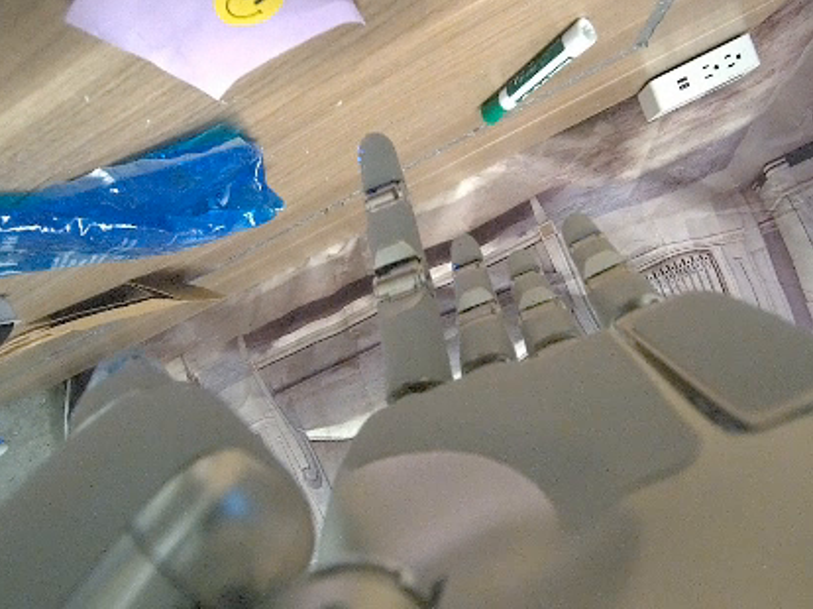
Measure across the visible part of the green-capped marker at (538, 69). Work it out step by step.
Actual span ≈ 11.2 cm
Edges: (482, 117), (592, 25)
Span in the image = sqrt((592 - 482)^2 + (117 - 25)^2) = 143 px
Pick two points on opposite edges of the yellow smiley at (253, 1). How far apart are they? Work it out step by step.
Actual span ≈ 2.2 cm
Edges: (215, 1), (281, 1)
Span in the image = 281 - 215 = 66 px
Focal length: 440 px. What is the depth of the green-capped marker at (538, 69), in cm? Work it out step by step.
Depth = focal length * actual span / span in the image = 440 * 11.2 / 143 = 34.5 cm
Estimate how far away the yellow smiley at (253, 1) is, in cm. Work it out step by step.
Depth = focal length * actual span / span in the image = 440 * 2.2 / 66 = 14.7 cm
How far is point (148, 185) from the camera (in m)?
0.23
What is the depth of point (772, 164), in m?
0.64
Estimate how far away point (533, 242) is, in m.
0.74
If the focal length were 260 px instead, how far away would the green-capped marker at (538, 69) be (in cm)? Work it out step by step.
Depth = focal length * actual span / span in the image = 260 * 11.2 / 143 = 20.4 cm
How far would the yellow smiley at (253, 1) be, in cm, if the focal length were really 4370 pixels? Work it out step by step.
Depth = focal length * actual span / span in the image = 4370 * 2.2 / 66 = 145.7 cm
